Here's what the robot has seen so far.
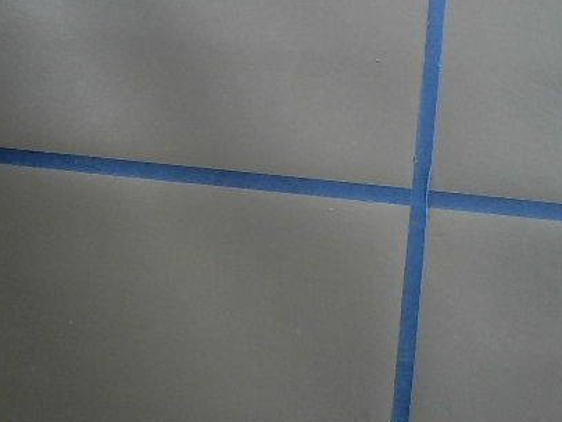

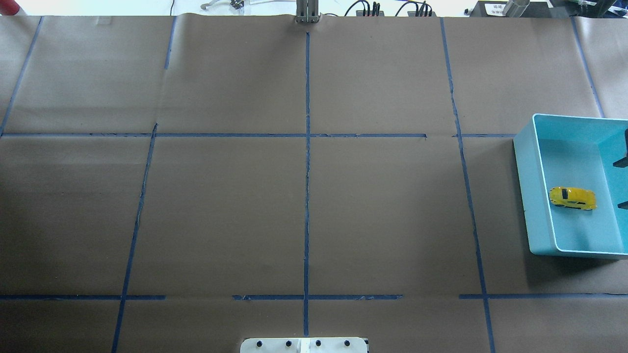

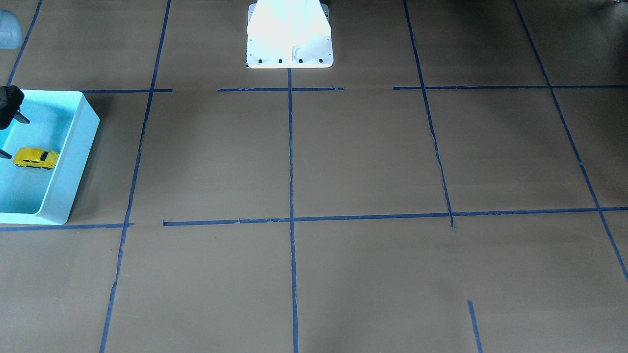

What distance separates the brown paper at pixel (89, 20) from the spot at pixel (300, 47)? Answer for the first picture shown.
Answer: approx 12.9 cm
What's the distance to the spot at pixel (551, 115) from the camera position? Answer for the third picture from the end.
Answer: I'd estimate 37.8 cm.
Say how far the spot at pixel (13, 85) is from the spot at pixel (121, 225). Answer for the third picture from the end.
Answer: About 10.8 cm.
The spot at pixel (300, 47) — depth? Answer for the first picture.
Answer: Close to 38.1 cm.
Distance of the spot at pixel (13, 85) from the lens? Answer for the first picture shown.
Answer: Its depth is about 38.1 cm.
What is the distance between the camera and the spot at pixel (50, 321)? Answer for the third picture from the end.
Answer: The spot at pixel (50, 321) sits about 37.4 cm away.
